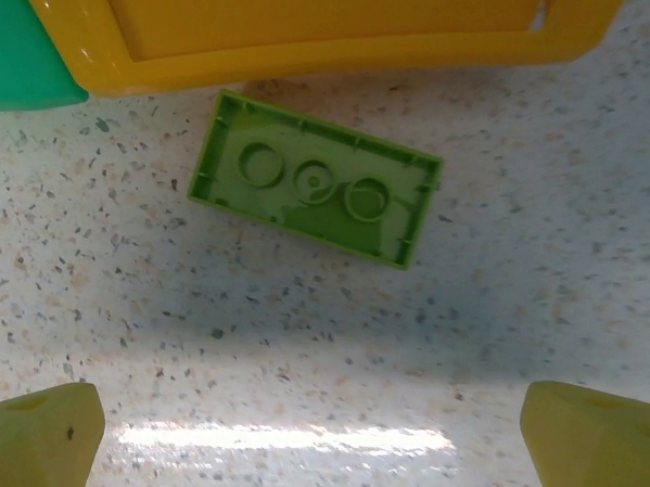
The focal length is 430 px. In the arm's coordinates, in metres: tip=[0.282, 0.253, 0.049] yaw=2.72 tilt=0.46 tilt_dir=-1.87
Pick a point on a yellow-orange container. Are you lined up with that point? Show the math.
Yellow-orange container: at (127, 37)
Spot straight below the gripper: (317, 358)
Offset right in the picture ~ -0.038 m
Offset up in the picture ~ 0.079 m
Picture right, in the arm's axes = (cos(yaw), sin(yaw)) = (cos(2.72), sin(2.72)) = (-0.912, 0.409)
Picture up, in the arm's axes = (-sin(yaw), cos(yaw)) = (-0.409, -0.912)
Move = offset right * picture right + offset up * picture up = -0.038 * (-0.912, 0.409) + 0.079 * (-0.409, -0.912) = (0.002, -0.088) m
Target = tip + move = (0.282, 0.253) + (0.002, -0.088) = (0.284, 0.165) m
Distance to move = sqrt(0.002**2 + (-0.088)**2) = 0.088 m
Lined up (within 0.02 m)? 0.088 >= 0.02, so no
